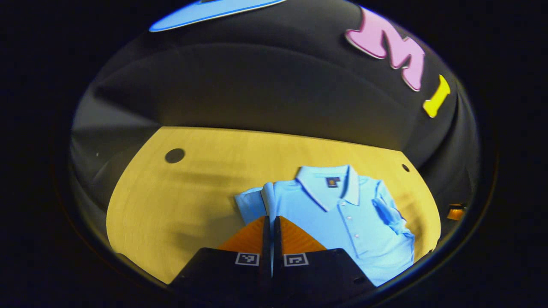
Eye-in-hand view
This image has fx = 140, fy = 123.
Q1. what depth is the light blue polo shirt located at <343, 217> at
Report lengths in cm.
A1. 22.2cm.

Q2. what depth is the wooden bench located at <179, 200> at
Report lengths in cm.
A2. 19.5cm.

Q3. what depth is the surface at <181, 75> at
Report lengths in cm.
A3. 18.3cm.

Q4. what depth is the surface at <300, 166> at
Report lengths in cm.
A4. 32.8cm.

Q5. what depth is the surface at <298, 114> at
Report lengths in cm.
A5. 32.9cm.

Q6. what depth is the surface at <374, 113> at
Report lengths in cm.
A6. 30.9cm.

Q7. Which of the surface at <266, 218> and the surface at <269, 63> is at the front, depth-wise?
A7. The surface at <266, 218>.

